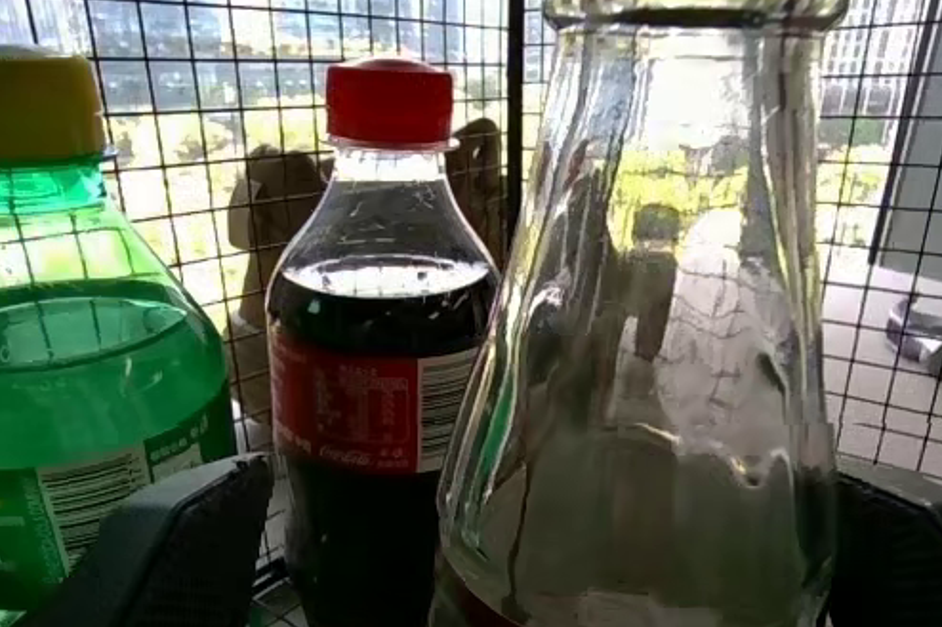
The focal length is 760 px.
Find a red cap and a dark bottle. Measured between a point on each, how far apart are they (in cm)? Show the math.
Red cap: pixel (386, 101), depth ≈ 16.8 cm
Dark bottle: pixel (382, 290), depth ≈ 17.9 cm
Gap in the image plane ≈ 4.1 cm
Depth gap = 17.9 - 16.8 = 1.1 cm
Total distance = sqrt(gap in the image plane^2 + depth gap^2) = sqrt(4.1^2 + 1.1^2) = 4.2 cm
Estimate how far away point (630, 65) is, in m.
0.079
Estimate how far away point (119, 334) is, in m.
0.137
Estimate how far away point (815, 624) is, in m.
0.086
